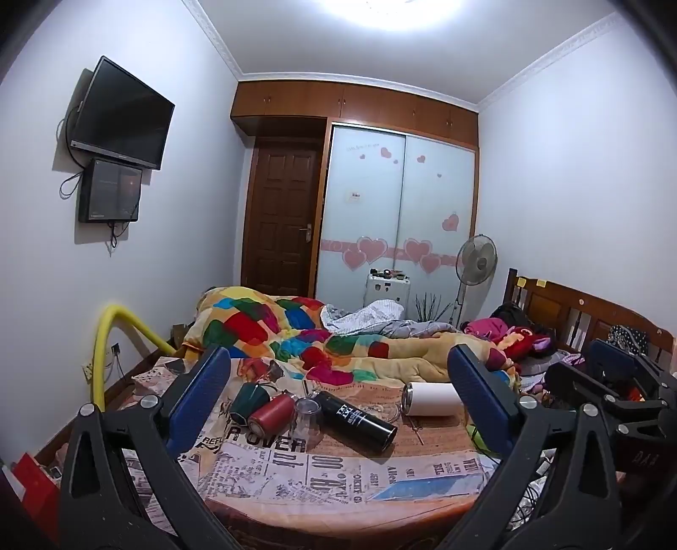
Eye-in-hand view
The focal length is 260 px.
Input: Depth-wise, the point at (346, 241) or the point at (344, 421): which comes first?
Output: The point at (344, 421), it seems.
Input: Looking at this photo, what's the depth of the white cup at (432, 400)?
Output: 52.1 cm or so.
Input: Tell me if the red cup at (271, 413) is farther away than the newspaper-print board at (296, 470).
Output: Yes.
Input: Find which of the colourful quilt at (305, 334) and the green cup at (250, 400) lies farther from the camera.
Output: That's the colourful quilt.
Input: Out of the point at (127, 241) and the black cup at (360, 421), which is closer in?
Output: The black cup at (360, 421) is closer to the camera.
